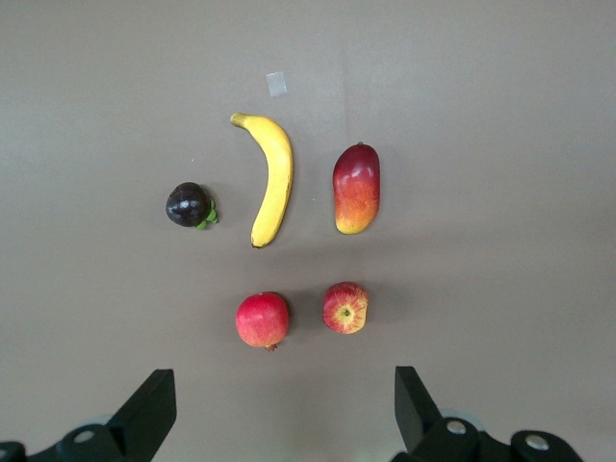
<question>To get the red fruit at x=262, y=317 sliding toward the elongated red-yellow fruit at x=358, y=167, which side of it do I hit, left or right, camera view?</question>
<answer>Left</answer>
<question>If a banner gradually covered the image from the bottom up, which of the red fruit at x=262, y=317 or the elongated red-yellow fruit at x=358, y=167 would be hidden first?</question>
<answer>The red fruit</answer>
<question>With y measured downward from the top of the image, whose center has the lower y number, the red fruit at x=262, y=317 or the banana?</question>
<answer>The banana</answer>
